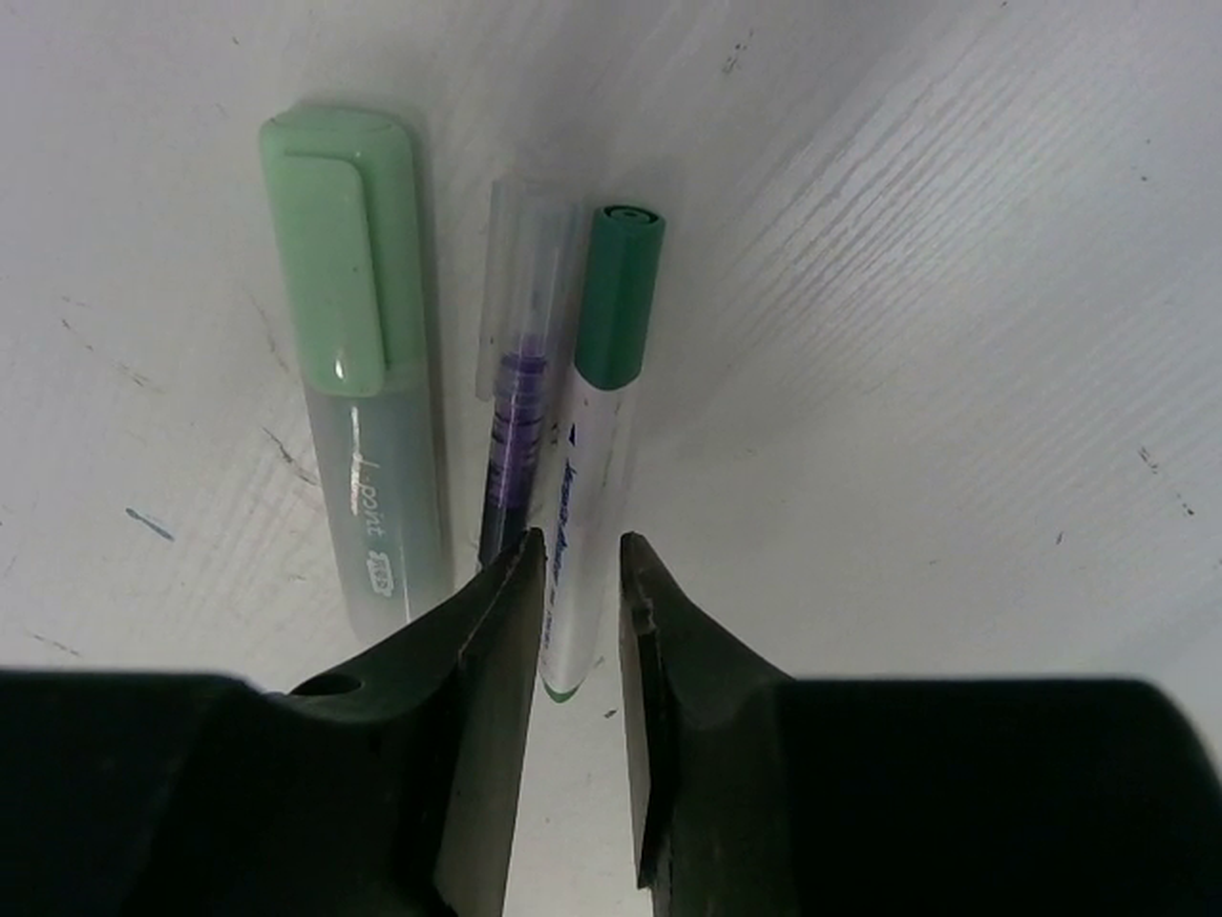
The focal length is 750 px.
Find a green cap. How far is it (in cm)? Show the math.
Position in the image: (625, 234)
Endpoints: (605, 388), (631, 206)
Size in the image = √((631 - 605)² + (388 - 206)²) = 184 px
True size ≈ 3.2 cm
Distance = focal length · true size / size in the image = 750 · 3.2 / 184 = 13.0 cm
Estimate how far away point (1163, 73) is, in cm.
11.3
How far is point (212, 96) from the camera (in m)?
0.122
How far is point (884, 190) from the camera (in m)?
0.124
